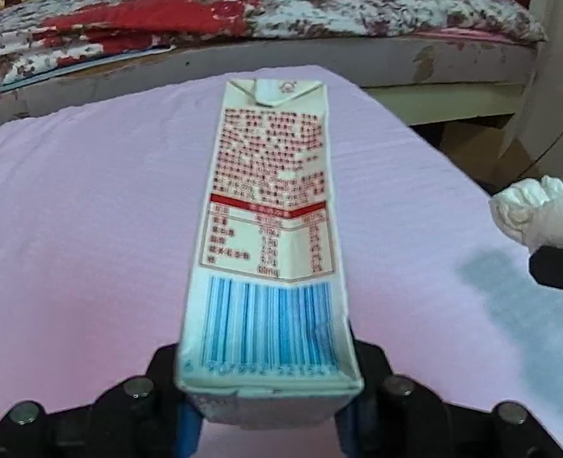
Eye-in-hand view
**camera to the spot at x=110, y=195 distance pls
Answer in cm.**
29.6 cm

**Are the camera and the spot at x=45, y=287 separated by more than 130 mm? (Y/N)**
Y

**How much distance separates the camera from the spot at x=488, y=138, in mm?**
943 mm

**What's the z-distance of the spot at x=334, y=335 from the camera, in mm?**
77 mm

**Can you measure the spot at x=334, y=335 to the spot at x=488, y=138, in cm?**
106.7 cm

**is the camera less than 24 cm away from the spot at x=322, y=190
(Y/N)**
Y

